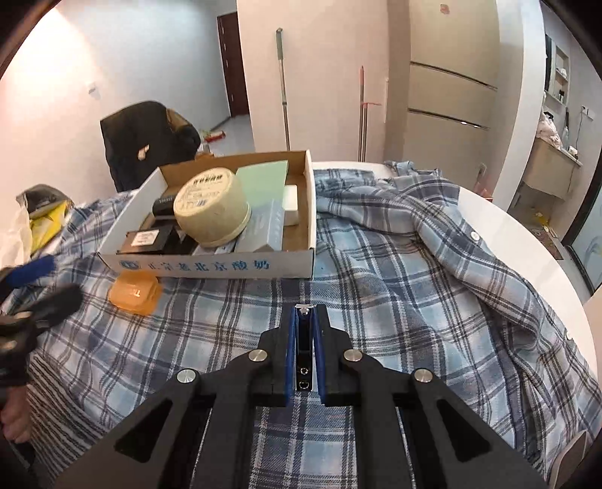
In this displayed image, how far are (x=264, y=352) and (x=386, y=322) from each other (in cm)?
11.6

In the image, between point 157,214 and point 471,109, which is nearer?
point 157,214

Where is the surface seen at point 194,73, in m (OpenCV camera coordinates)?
(-1.476, -2.484, 2.272)

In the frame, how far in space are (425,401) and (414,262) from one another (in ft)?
0.584

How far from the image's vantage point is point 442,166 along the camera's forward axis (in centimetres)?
102.8

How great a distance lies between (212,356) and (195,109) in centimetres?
344.2

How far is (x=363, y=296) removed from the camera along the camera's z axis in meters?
0.182

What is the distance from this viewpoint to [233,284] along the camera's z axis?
0.204 m

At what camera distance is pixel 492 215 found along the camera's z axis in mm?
260

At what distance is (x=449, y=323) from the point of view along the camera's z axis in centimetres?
16.0

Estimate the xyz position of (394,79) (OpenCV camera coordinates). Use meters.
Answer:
(0.540, -0.981, 0.973)

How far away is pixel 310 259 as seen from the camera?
0.184 m

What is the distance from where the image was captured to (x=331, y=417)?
0.402 feet

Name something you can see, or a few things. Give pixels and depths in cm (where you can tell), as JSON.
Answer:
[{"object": "white counter", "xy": [527, 241]}, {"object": "shiny nail clipper", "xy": [303, 346], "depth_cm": 10.4}, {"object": "pale green box", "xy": [263, 177], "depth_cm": 27.0}, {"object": "plaid shirt", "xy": [395, 301], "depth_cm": 16.5}]

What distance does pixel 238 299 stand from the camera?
19.3cm

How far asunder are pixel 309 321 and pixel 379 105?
5.144 feet

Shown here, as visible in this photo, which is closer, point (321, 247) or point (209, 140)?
point (321, 247)

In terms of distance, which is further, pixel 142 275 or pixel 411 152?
pixel 411 152
